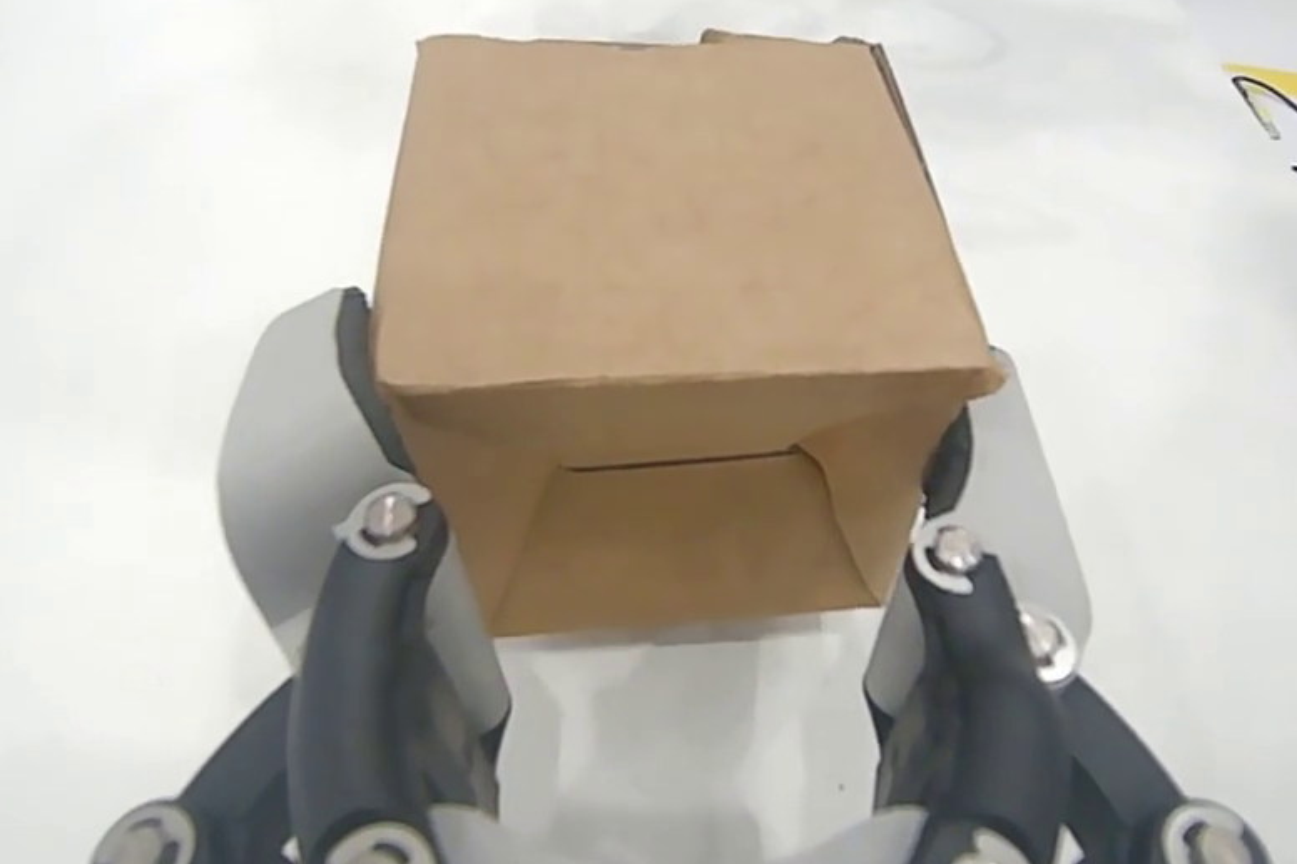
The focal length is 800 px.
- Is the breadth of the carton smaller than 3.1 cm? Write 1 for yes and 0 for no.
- 0
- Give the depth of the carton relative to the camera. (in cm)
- roughly 10.4 cm
